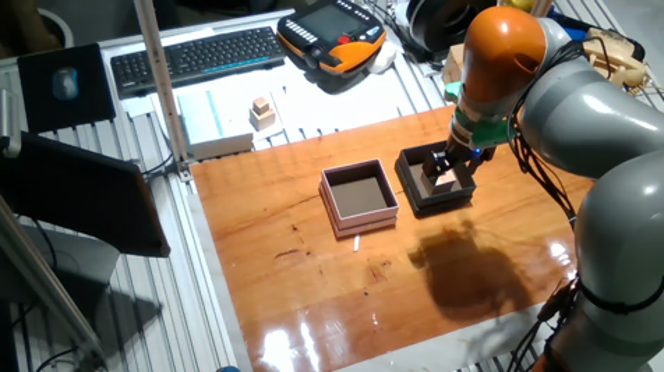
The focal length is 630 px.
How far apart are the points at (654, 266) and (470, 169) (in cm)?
65.0
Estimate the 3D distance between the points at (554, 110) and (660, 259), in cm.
24.7
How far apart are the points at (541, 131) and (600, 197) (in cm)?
17.1
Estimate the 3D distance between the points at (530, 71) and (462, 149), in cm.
24.5
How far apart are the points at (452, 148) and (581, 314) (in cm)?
45.8
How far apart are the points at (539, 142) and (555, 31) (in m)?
0.242
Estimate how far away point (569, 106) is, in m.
0.833
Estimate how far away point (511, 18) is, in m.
0.952
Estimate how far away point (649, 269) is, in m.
0.733
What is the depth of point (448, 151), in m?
1.236
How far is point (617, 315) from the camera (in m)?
0.817
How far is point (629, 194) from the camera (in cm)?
70.8
